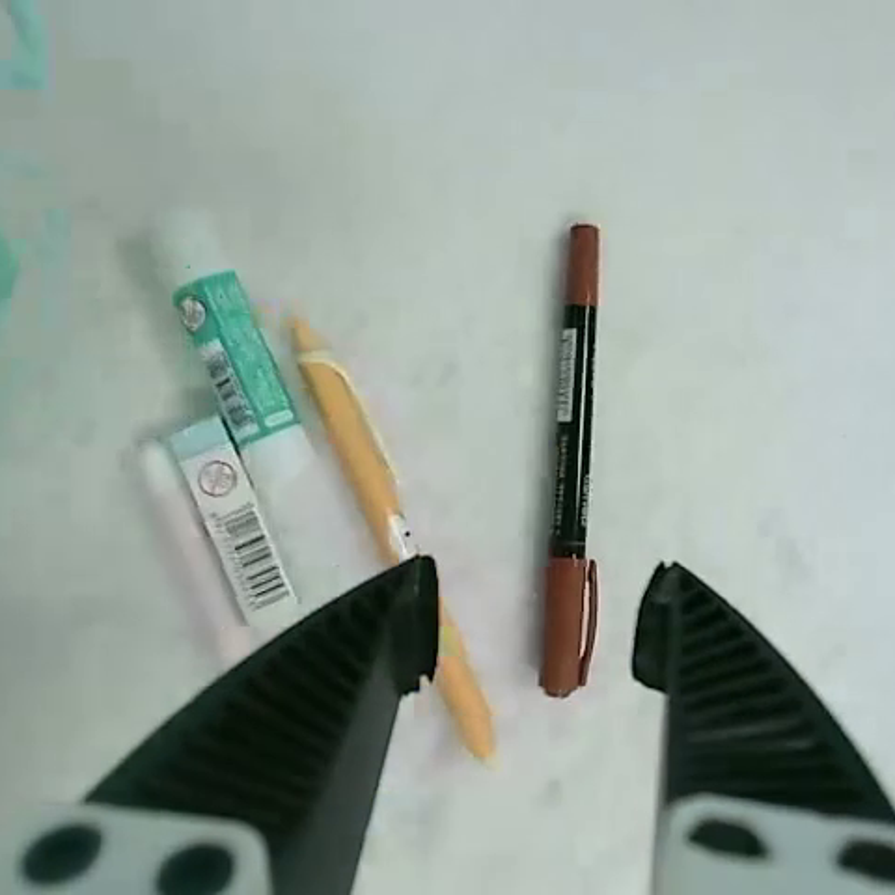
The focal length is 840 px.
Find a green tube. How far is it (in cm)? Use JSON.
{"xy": [234, 366], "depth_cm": 25.1}
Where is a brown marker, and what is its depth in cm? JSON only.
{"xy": [571, 455], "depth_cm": 26.6}
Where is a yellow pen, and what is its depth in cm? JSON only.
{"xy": [388, 537], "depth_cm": 25.9}
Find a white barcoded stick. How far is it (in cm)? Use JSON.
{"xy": [219, 530], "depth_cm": 25.6}
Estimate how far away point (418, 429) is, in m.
0.27
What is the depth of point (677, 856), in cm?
7.5
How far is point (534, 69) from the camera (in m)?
0.28
